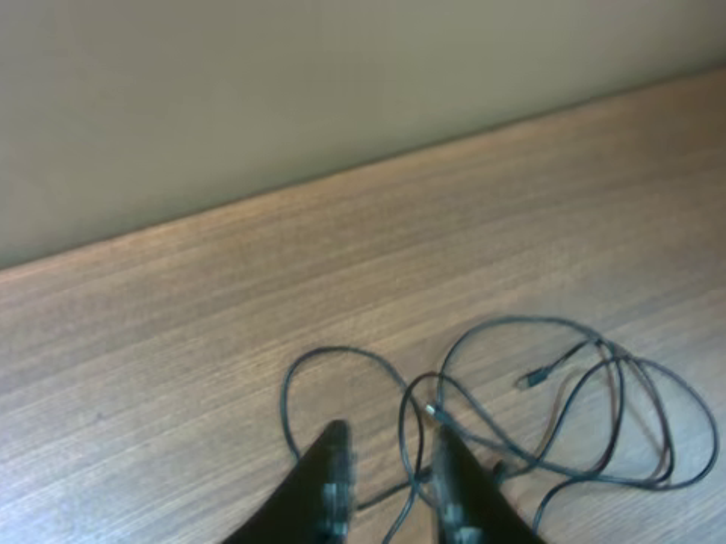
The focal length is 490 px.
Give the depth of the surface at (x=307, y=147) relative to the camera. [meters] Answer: 0.436 meters.
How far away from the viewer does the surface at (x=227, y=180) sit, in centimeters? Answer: 43.1 centimeters.
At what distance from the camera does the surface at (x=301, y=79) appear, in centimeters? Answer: 36.8 centimeters.
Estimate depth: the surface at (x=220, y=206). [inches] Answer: 17.4 inches.
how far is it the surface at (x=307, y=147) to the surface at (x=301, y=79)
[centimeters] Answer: 7.6 centimeters.
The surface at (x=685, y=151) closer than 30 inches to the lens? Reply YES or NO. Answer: YES.
